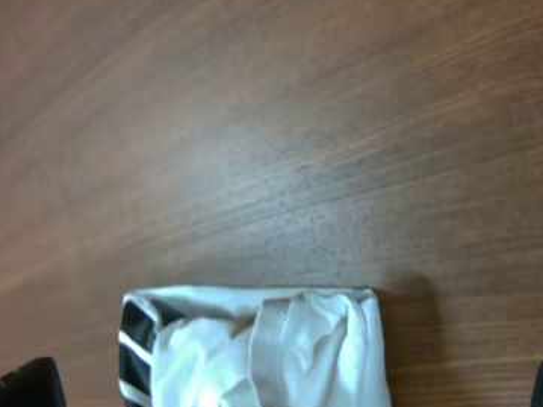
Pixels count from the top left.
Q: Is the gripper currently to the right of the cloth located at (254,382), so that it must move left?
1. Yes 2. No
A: 1.
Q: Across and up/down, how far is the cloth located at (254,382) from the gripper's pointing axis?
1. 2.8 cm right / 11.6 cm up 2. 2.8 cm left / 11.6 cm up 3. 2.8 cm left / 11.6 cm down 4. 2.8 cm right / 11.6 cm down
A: 3.
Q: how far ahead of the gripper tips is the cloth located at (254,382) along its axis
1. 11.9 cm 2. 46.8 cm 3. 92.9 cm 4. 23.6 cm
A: 1.
